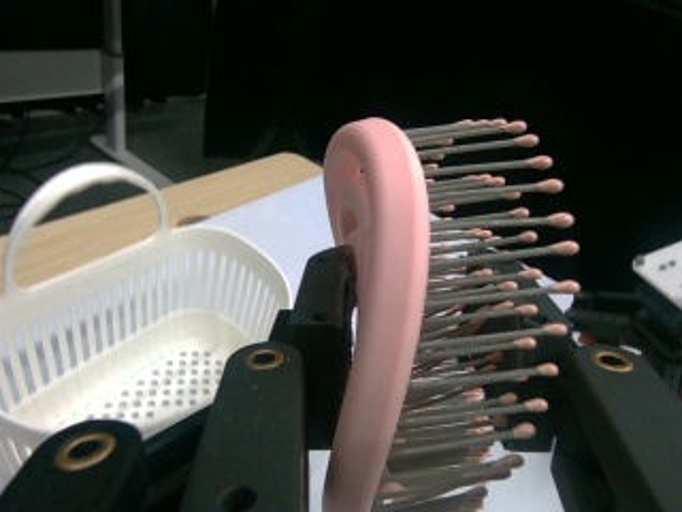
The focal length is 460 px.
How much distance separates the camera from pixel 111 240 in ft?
1.493

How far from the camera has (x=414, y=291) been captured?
0.061 m

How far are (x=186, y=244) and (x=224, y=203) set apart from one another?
10.25 inches

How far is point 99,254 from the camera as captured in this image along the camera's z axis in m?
0.434

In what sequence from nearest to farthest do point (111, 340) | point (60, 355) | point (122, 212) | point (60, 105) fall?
point (60, 355) → point (111, 340) → point (122, 212) → point (60, 105)

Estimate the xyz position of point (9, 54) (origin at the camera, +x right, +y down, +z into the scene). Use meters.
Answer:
(-1.002, -0.611, 1.457)

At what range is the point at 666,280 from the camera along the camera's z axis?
0.304 m

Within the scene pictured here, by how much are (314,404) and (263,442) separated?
22mm

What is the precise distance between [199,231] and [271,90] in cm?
142.5

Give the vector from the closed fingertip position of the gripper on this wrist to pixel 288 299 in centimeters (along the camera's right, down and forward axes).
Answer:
(-4.7, 1.8, 16.3)

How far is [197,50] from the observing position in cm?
230.7

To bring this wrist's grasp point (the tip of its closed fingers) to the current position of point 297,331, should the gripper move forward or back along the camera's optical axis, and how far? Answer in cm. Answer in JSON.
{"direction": "back", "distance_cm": 3.5}

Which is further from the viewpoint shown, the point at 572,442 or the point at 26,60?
the point at 26,60

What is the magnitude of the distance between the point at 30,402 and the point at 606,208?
1.240 metres

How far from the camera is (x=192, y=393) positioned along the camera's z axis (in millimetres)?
321

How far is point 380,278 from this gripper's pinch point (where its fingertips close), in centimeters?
5.2

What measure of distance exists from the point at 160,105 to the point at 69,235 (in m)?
2.100

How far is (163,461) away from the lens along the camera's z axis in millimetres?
64

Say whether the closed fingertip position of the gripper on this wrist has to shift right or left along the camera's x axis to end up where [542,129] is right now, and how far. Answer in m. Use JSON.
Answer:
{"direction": "right", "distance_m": 0.514}

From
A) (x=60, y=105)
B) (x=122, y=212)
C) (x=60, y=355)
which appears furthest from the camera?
(x=60, y=105)

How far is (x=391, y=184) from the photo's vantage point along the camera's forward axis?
0.066 m

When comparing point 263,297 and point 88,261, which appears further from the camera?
point 88,261

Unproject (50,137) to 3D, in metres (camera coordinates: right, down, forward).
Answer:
(-1.117, -0.456, 1.842)

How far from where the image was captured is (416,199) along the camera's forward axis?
0.064 m

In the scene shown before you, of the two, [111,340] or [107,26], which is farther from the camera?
[107,26]

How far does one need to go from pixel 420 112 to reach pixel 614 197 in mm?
594

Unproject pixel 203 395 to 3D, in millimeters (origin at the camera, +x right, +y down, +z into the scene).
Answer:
(-93, 95, 320)
